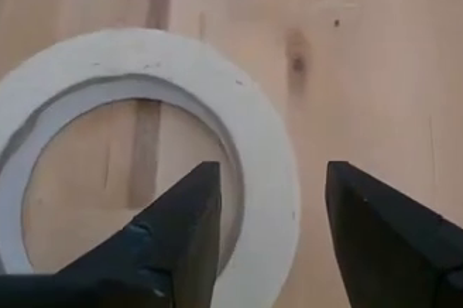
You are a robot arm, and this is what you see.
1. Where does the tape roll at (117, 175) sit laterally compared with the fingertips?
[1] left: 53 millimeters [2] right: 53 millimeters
[1]
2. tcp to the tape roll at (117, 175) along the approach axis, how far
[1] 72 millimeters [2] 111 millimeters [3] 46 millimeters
[3]
